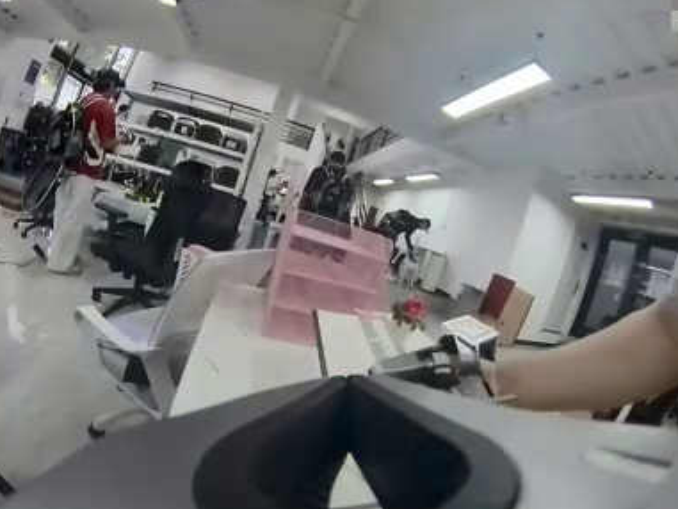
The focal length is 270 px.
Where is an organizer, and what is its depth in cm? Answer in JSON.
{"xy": [310, 278], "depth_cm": 58.5}
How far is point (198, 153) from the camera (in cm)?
294.9
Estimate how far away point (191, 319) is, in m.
0.743
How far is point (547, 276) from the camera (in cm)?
397.2
